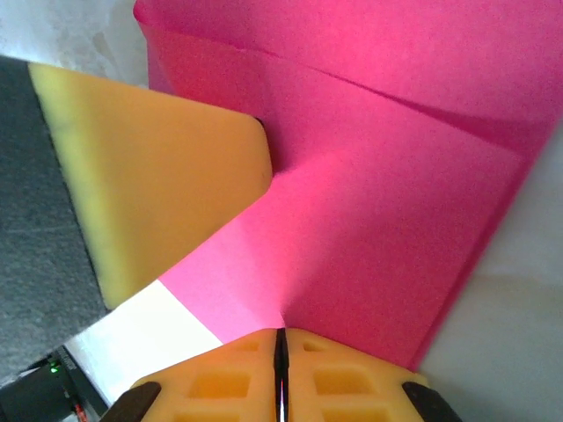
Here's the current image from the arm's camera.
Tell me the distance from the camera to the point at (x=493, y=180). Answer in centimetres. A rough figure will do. 5
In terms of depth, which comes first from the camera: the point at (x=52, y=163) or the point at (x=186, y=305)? point at (x=52, y=163)
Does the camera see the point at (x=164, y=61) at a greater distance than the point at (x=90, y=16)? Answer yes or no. no
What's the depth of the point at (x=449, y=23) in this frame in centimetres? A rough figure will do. 5
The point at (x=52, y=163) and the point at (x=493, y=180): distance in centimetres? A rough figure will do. 6
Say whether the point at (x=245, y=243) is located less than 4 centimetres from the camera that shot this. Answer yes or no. no
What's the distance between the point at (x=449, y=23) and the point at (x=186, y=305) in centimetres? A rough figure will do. 12
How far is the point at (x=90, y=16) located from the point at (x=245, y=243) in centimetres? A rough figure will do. 9
